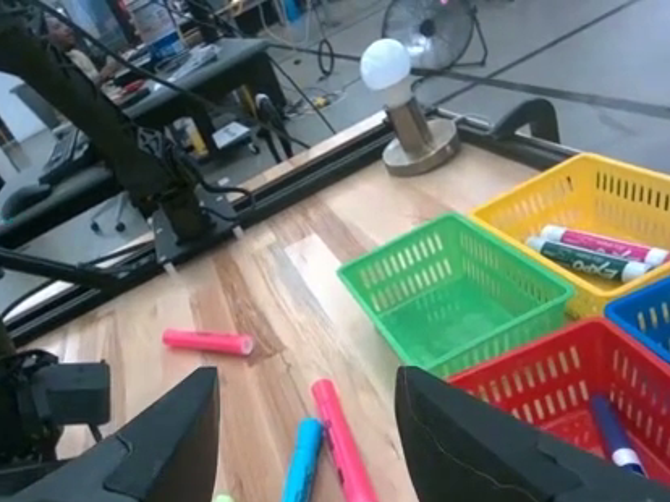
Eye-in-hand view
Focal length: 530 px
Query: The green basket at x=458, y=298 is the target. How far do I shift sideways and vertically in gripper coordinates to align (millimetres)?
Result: right by 159 / down by 104
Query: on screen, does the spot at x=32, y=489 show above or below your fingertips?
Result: below
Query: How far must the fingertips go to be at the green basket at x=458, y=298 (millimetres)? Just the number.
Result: 370
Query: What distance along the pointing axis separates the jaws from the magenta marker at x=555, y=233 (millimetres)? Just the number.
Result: 316
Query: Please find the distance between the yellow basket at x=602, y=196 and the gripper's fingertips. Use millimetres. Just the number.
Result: 426
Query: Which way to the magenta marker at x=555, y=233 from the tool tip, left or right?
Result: right
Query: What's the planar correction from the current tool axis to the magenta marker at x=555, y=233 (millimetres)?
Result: right by 229 / down by 47
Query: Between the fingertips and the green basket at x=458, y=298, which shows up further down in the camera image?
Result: the fingertips
